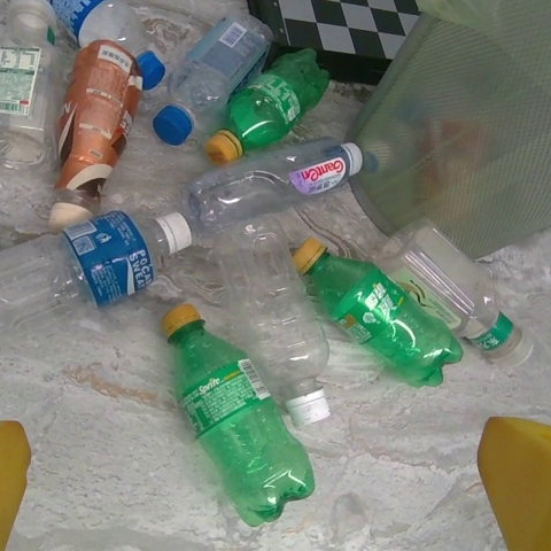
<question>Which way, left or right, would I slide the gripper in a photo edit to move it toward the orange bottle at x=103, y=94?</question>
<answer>left</answer>
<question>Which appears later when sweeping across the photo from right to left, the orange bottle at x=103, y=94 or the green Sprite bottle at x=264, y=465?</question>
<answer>the orange bottle</answer>
